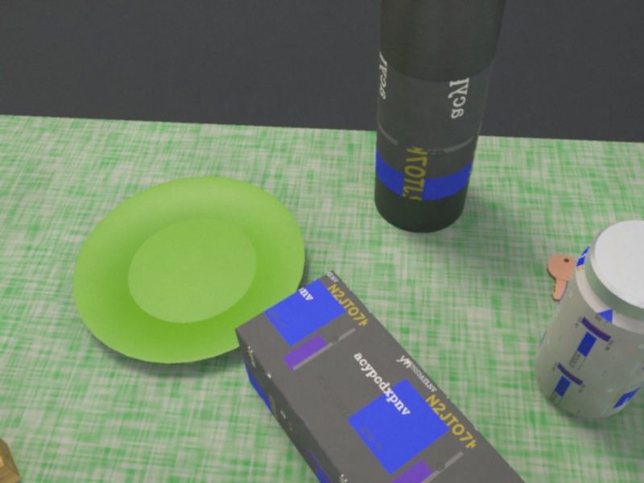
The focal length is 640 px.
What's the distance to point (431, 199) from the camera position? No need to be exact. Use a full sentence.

Point (431, 199) is at a depth of 48 cm.

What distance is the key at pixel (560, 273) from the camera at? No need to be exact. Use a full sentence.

From where the picture was taken, the key at pixel (560, 273) is about 48 cm away.

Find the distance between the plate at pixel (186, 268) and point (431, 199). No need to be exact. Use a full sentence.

The real-world distance between the plate at pixel (186, 268) and point (431, 199) is approximately 20 cm.

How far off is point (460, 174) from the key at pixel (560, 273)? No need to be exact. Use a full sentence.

A string stretched from the key at pixel (560, 273) to point (460, 174) would measure 11 cm.

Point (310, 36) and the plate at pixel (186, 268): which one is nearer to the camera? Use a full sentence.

Depth-wise, of point (310, 36) and the plate at pixel (186, 268), the nearer is the plate at pixel (186, 268).

